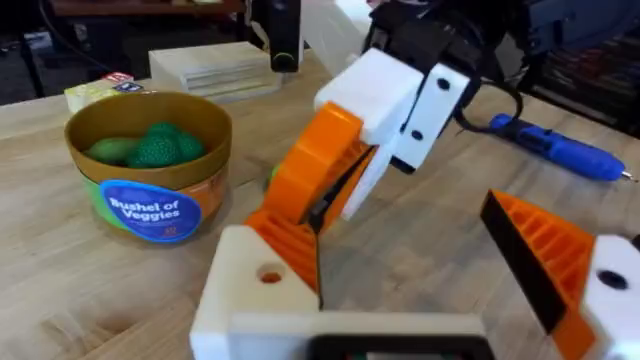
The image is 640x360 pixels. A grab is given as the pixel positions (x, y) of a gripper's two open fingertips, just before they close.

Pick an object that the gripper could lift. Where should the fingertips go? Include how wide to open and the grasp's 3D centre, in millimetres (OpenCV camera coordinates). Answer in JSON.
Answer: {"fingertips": [[58, 161], [148, 153]], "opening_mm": 72, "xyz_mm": [-193, -24, 332]}

